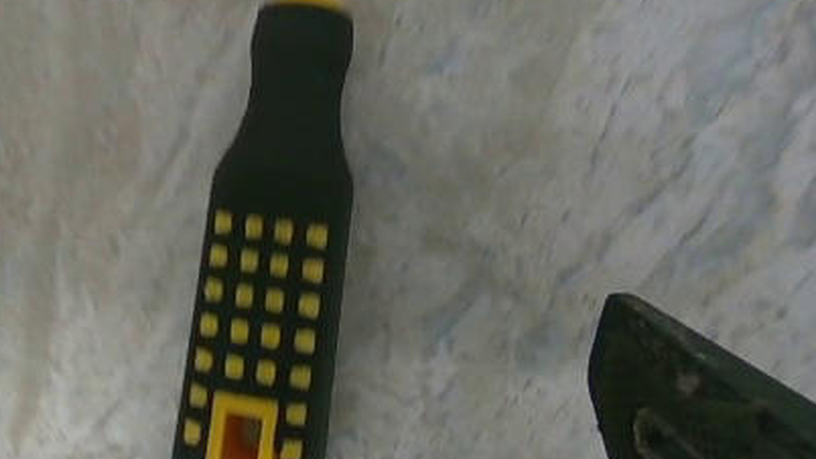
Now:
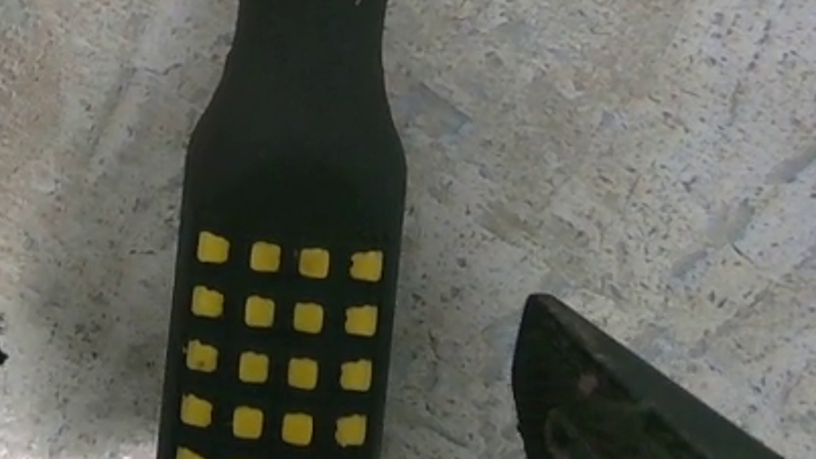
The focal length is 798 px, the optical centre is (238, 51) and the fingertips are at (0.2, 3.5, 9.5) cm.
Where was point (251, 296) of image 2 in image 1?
[244, 251]
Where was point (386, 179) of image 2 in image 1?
[334, 183]
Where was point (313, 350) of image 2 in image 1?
[281, 286]
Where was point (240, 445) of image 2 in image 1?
[234, 347]
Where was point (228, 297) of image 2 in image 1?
[230, 254]
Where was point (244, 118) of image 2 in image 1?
[246, 147]
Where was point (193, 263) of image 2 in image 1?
[212, 233]
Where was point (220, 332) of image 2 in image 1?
[224, 275]
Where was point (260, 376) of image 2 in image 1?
[248, 304]
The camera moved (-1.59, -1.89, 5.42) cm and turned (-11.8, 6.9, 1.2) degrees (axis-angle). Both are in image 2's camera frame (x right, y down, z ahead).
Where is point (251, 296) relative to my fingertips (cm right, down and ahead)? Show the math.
Match in image 1: (244, 251)
Lens distortion: small
With the camera's turn undone = (244, 251) rotated by (11.8, -6.9, -1.2) degrees = (151, 84)
Parallax in y = 84 - 296 = -212 px
Pixels from centre = 84 - 51 = 33 px
Depth = (focal length * move down - pixels from centre * move ahead) / parallax = (798 * (-1.89) - 33 * 5.42) / (-212) = (-1508.22 - 178.86) / (-212) = -1687.08 / (-212) = 8.0 cm
Right of the camera = (x - centre x) * depth / focal length = (251 - 238) * 8.0 / 798 = 0.1 cm
Down from the camera = (y - centre y) * depth / focal length = (296 - 51) * 8.0 / 798 = 2.5 cm
Offset = (right, down, depth) - fingertips = (0.1, 2.5, 8.0) - (0.2, 3.5, 9.5) = (-0.1, -1.0, -1.5) cm
If I closed now, would that point be between the fingertips? maybe
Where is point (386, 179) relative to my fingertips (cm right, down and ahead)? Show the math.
Match in image 1: (334, 183)
Lens distortion: small
With the camera's turn undone = (334, 183) rotated by (11.8, -6.9, -1.2) degrees = (238, 16)
Parallax in y = 16 - 179 = -163 px
Pixels from centre = 16 - 51 = -35 px
Depth = (focal length * move down - pixels from centre * move ahead) / parallax = (798 * (-1.89) - (-35) * 5.42) / (-163) = (-1508.22 - (-189.7)) / (-163) = -1318.52 / (-163) = 8.1 cm
Right of the camera = (x - centre x) * depth / focal length = (386 - 238) * 8.1 / 798 = 1.5 cm
Down from the camera = (y - centre y) * depth / focal length = (179 - 51) * 8.1 / 798 = 1.3 cm
Offset = (right, down, depth) - fingertips = (1.5, 1.3, 8.1) - (0.2, 3.5, 9.5) = (1.3, -2.2, -1.4) cm
If I closed now, would that point be between the fingertips? no
